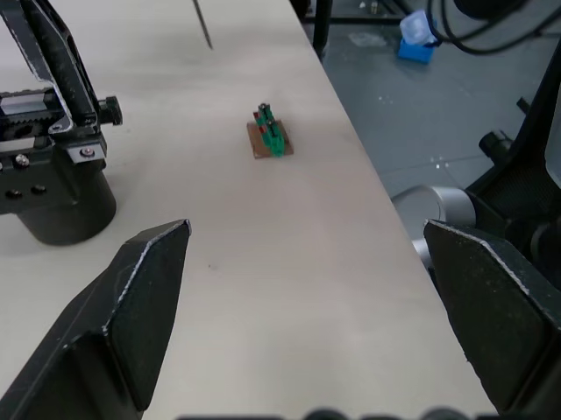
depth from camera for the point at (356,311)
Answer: 17.1 centimeters.
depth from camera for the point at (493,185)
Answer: 54.1 centimeters.
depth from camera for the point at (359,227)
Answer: 20.7 centimeters.
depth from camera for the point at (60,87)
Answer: 14.4 centimeters.
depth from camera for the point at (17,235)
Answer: 19.8 centimeters.
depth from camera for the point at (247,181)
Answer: 23.2 centimeters.
